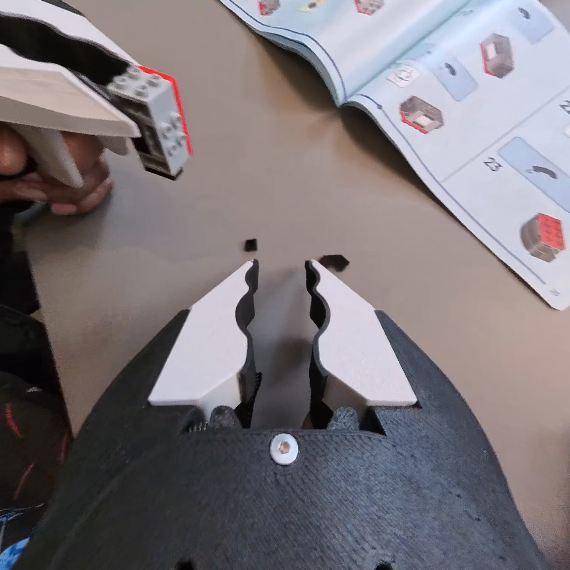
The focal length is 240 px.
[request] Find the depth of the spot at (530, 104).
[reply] roughly 6.0 in
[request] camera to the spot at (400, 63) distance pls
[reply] roughly 6.5 in
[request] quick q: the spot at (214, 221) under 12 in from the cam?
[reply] yes
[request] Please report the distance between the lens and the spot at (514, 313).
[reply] roughly 5.4 in
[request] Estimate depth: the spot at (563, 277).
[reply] roughly 5.3 in
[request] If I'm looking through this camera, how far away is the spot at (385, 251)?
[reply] roughly 6.1 in
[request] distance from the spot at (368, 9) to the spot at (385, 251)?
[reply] roughly 6.5 in
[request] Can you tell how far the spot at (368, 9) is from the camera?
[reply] roughly 6.4 in
